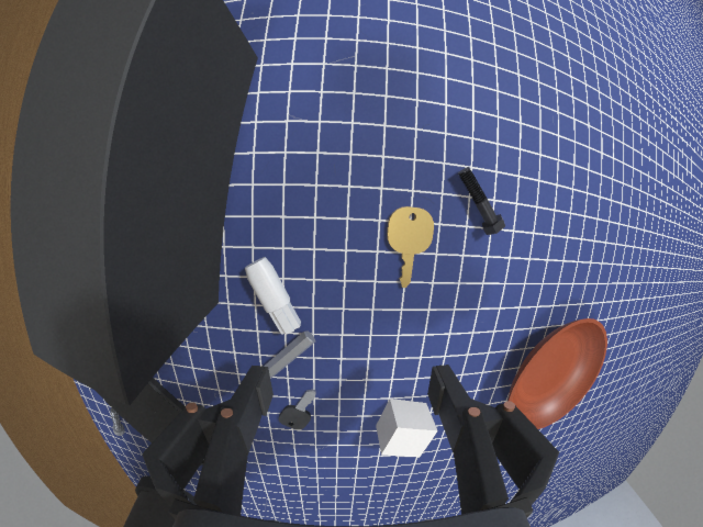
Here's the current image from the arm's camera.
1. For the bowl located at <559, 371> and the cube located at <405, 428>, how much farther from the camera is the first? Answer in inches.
It's 1.2 inches farther away.
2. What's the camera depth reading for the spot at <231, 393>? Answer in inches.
6.8 inches.
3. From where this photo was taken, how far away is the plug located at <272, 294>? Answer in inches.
Approximately 5.7 inches.
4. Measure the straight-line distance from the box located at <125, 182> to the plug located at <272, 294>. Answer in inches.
It comes to 3.8 inches.
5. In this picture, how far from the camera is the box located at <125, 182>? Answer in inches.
About 2.3 inches.
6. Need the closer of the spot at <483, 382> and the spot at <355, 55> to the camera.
The spot at <355, 55>, I think.
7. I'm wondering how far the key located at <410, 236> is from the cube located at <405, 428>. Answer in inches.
The distance is about 4.6 inches.
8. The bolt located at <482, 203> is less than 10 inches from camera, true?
yes
